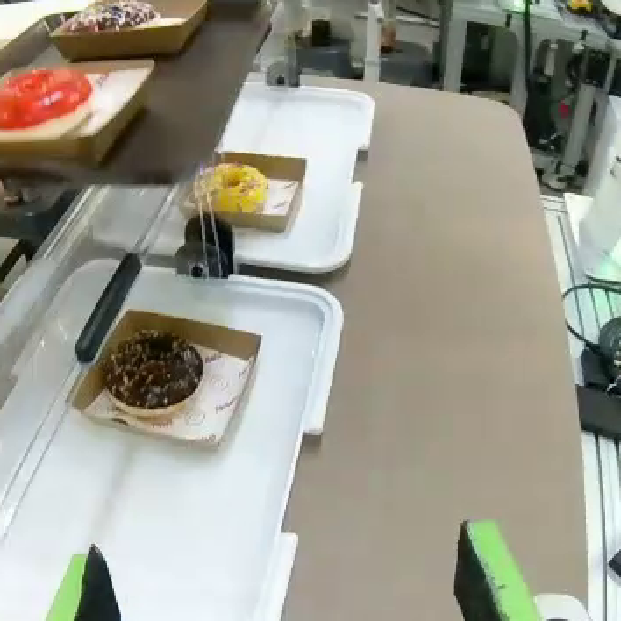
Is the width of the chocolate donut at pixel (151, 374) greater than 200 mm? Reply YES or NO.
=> NO.
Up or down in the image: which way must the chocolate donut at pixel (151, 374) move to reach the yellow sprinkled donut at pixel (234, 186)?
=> up
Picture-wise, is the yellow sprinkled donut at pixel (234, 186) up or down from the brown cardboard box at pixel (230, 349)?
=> up
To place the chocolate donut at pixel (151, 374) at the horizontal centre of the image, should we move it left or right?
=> right
